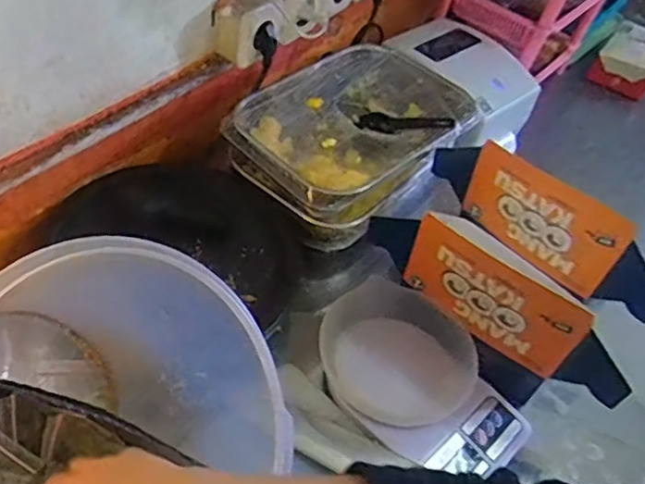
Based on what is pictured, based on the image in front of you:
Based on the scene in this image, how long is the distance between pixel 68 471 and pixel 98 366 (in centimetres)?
17.6

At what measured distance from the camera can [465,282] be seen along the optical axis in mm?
659

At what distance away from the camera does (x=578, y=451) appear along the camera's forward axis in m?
0.71

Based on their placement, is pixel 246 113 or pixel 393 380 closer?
pixel 393 380

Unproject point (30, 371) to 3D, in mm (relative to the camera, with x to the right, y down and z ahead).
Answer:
(-274, 122, 560)

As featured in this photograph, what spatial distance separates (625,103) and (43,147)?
1.18 m

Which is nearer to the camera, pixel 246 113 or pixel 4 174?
pixel 4 174

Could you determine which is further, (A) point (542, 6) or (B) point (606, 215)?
(A) point (542, 6)

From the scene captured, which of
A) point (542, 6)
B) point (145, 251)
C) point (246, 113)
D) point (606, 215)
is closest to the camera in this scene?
point (145, 251)

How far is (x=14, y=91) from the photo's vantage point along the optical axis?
23.30 inches

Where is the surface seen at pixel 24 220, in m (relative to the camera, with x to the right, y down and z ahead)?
(-0.353, -0.025, 0.707)

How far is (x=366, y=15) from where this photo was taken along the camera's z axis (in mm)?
1030

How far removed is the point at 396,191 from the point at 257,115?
21.3 centimetres

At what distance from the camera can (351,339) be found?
681 mm

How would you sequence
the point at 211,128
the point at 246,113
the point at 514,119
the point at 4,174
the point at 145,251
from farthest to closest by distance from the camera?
the point at 514,119 → the point at 211,128 → the point at 246,113 → the point at 4,174 → the point at 145,251

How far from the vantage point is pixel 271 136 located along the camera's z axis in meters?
0.82

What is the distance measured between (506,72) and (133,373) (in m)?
0.76

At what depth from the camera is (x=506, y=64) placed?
1047 millimetres

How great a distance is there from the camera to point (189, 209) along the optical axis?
74.5cm

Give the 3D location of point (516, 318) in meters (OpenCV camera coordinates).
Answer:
(0.183, 0.074, 0.647)

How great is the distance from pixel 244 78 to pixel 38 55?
32.0 centimetres

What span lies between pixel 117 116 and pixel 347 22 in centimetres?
49.1

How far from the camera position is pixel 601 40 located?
4.519ft
